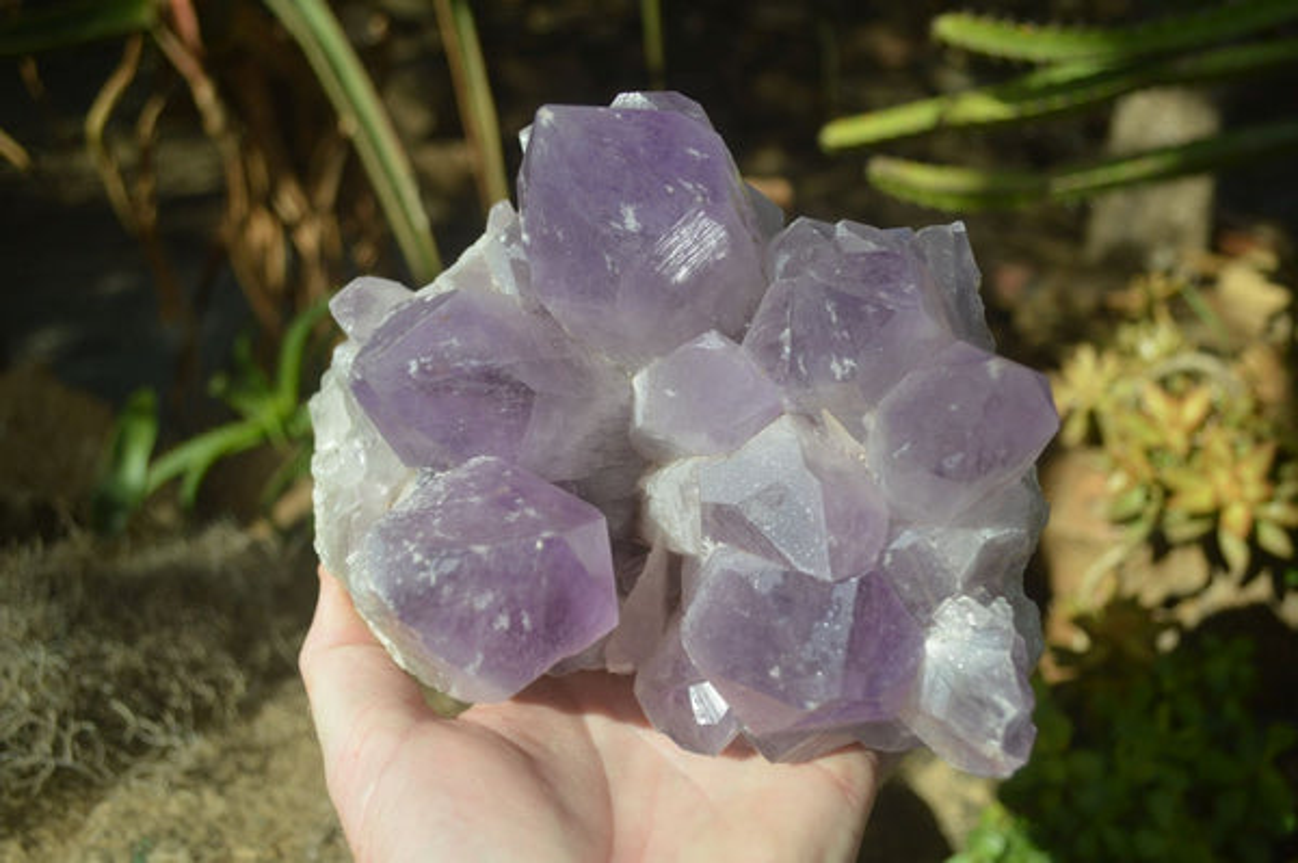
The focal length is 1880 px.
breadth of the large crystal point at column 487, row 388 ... 3.6 cm
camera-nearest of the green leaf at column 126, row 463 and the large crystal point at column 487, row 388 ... the large crystal point
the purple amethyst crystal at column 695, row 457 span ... 17.0 cm
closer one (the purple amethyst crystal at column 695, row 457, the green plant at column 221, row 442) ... the purple amethyst crystal
